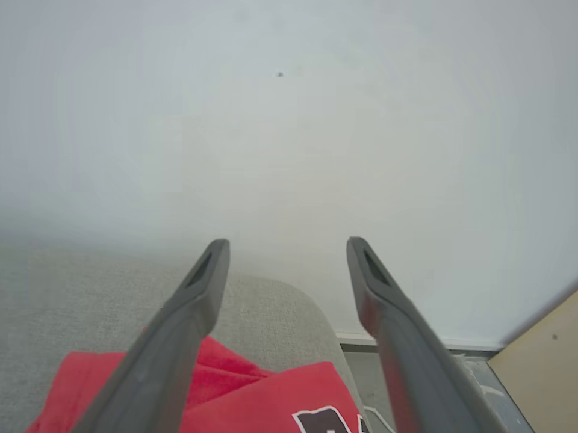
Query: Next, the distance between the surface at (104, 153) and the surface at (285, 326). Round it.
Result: 30 cm
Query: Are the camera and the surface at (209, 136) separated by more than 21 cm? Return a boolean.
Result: true
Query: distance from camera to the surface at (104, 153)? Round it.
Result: 36 cm
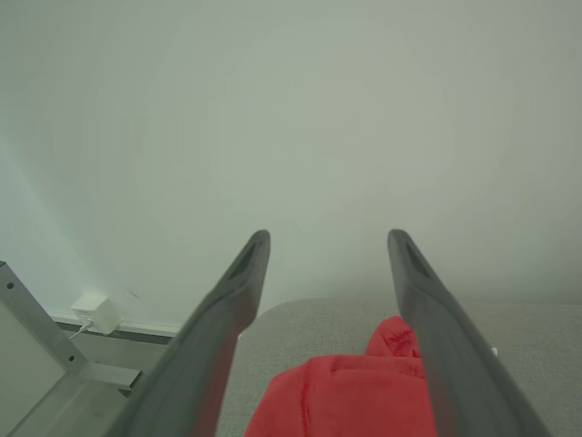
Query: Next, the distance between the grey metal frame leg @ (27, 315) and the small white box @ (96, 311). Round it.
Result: 16 cm
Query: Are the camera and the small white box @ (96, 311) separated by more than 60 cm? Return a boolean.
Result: true
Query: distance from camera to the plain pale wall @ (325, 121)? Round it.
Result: 42 cm
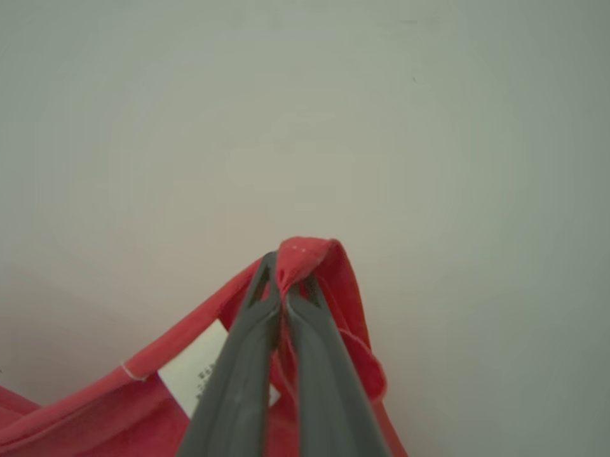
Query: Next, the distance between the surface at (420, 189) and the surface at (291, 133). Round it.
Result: 9 cm
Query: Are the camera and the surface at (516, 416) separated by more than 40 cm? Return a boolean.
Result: false
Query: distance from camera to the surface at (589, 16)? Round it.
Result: 18 cm
